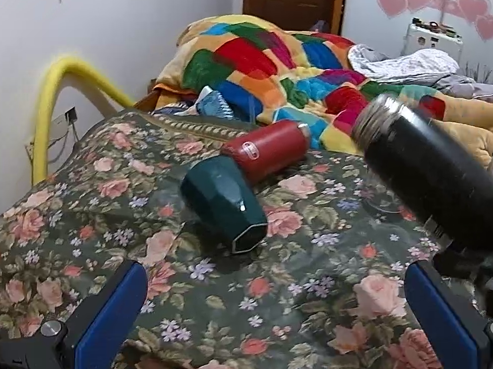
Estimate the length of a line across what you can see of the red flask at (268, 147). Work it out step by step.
True size ≈ 6.1 cm
Edge pixels: (258, 128), (280, 170)
Apparent size = √((280 - 258)² + (170 - 128)²) = 47 px
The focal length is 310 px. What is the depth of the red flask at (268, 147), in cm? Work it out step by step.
Depth = focal length · true size / apparent size = 310 · 6.1 / 47 = 40.2 cm
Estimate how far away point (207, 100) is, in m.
0.69
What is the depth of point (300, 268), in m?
0.30
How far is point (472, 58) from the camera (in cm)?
178.6
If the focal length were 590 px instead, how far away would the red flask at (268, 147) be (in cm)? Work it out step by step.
Depth = focal length · true size / apparent size = 590 · 6.1 / 47 = 76.6 cm
